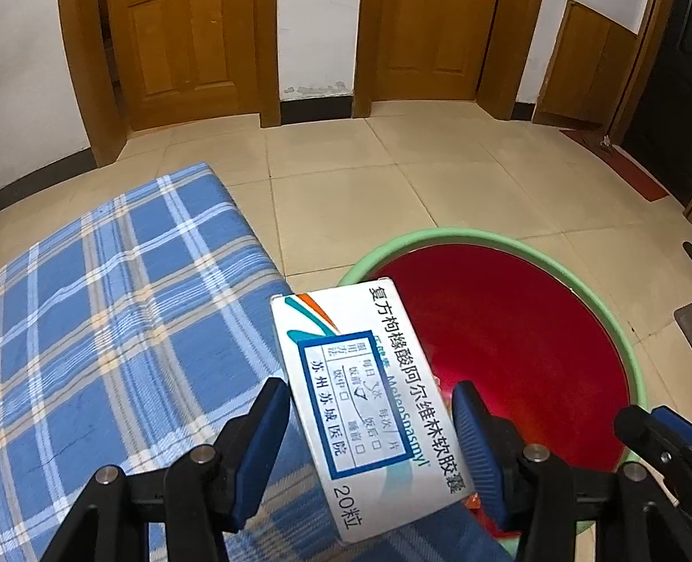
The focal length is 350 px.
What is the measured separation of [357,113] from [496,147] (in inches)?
28.05

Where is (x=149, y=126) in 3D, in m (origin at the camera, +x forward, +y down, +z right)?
(1.607, -0.868, -1.116)

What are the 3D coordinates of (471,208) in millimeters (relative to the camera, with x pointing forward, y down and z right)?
(1176, -264, 445)

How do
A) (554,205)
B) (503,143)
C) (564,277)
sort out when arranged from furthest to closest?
(503,143), (554,205), (564,277)

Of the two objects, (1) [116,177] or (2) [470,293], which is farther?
(1) [116,177]

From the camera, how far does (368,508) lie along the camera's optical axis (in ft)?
0.291

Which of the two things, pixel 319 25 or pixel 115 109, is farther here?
pixel 115 109

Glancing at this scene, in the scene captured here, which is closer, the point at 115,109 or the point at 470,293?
the point at 470,293

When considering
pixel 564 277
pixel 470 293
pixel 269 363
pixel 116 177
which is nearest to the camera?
pixel 269 363

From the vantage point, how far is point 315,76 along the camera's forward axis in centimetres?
142.9

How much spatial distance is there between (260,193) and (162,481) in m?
1.221

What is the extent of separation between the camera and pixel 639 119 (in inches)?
64.55

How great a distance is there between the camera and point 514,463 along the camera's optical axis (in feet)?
0.222

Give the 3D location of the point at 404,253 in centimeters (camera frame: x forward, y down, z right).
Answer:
(26.6, -2.2, 4.5)

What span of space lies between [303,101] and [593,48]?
180.5 centimetres

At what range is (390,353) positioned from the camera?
4.72 inches

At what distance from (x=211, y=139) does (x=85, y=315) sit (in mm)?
1546

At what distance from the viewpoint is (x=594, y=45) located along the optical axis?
1369 mm

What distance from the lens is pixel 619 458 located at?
155mm

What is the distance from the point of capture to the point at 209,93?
1.551 meters

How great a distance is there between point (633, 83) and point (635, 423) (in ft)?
8.769

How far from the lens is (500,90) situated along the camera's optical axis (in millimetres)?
1710

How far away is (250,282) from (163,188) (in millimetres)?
157
